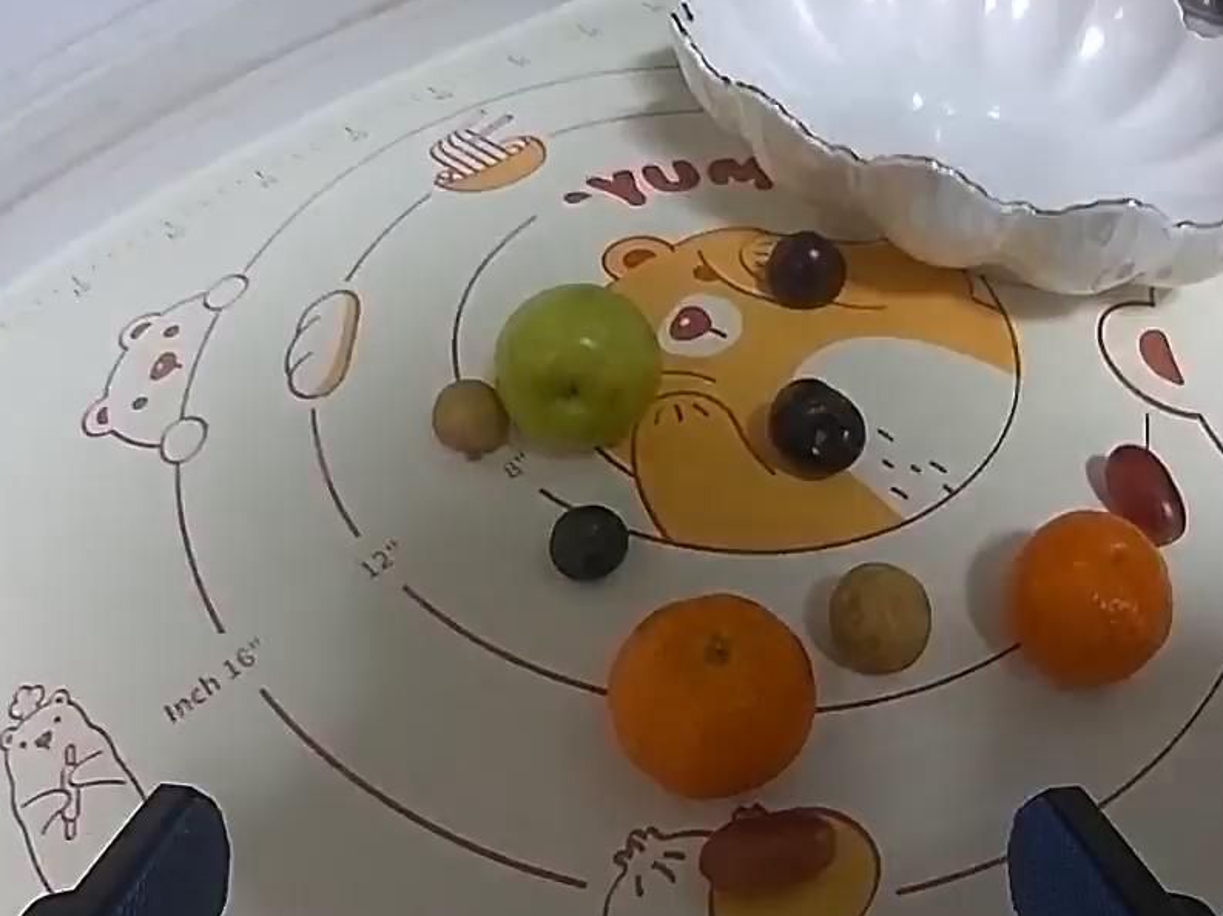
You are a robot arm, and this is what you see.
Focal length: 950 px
Input: Using column numbers that increase to the right, is the column of the small tan round fruit located at 881,619 the smaller number compared with the small brownish fruit located at 472,418?
Output: no
Input: If the robot finishes with the dark green-black small fruit located at 588,545 and moves on to the small tan round fruit located at 881,619, is its sideways motion in the image to the left or right?
Output: right
Input: Discarding the one that sits lower in the picture, which of the small reddish oblong fruit located at 770,853 or the green apple is kept?
Output: the green apple
Input: Pulling the dark plum-coloured fruit located at 816,426 toward the side edge of the photo it's closest to: left or right?
Output: right
Input: If a reach ended at the dark plum-coloured fruit located at 816,426 instead of the green apple, which way must the arm go to fix it, left or right?
Output: left
Input: Suppose the dark green-black small fruit located at 588,545 is rotated so it points at the red grape located at 1148,495. Does it then point right or left in the camera's view?
Output: right
